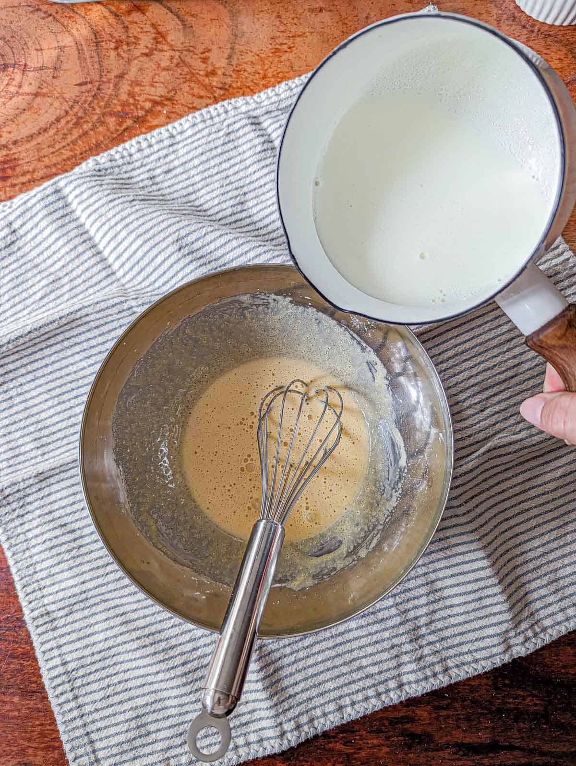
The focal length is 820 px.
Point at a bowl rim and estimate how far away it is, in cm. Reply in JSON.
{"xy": [154, 598], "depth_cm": 44.1}
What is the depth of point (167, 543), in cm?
48.0
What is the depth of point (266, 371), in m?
0.52
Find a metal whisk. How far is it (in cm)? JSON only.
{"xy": [264, 548], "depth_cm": 42.3}
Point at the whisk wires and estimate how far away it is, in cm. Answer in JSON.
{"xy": [291, 464], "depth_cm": 51.0}
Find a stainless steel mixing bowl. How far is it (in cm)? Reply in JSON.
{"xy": [284, 599], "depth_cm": 46.6}
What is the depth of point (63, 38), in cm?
53.5
